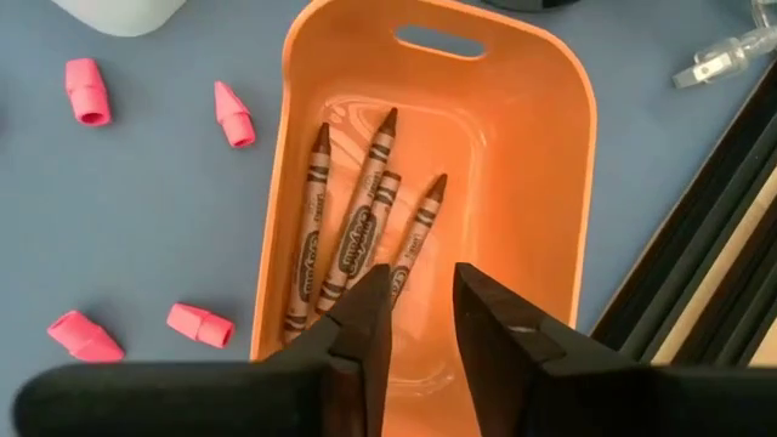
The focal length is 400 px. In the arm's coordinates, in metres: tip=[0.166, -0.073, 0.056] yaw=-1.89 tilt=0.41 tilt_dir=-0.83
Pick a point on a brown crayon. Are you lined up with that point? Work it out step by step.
Brown crayon: at (317, 180)
Where the gripper would land: (382, 258)
Error right in the picture ≈ -0.029 m
Error up in the picture ≈ 0.033 m
Picture right, in the arm's axes = (cos(yaw), sin(yaw)) = (cos(-1.89), sin(-1.89)) = (-0.314, -0.949)
Picture up, in the arm's axes = (-sin(yaw), cos(yaw)) = (0.949, -0.314)
Move = error right × picture right + error up × picture up = -0.029 × (-0.314, -0.949) + 0.033 × (0.949, -0.314) = (0.040, 0.017) m
Goal = tip + move = (0.166, -0.073) + (0.040, 0.017) = (0.206, -0.056) m
Length of the move = √(0.040² + 0.017²) = 0.043 m
Lined up (within 0.02 m)? 0.043 ≥ 0.02, so no
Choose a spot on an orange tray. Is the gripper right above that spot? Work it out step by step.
Orange tray: at (498, 107)
Where the gripper would land: (382, 258)
Error right in the picture ≈ 0.045 m
Error up in the picture ≈ 0.063 m
Picture right, in the arm's axes = (cos(yaw), sin(yaw)) = (cos(-1.89), sin(-1.89)) = (-0.314, -0.949)
Picture up, in the arm's axes = (-sin(yaw), cos(yaw)) = (0.949, -0.314)
Move = error right × picture right + error up × picture up = 0.045 × (-0.314, -0.949) + 0.063 × (0.949, -0.314) = (0.046, -0.062) m
Goal = tip + move = (0.166, -0.073) + (0.046, -0.062) = (0.212, -0.135) m
Length of the move = √(0.046² + (-0.062)²) = 0.077 m
Lined up (within 0.02 m)? 0.077 ≥ 0.02, so no
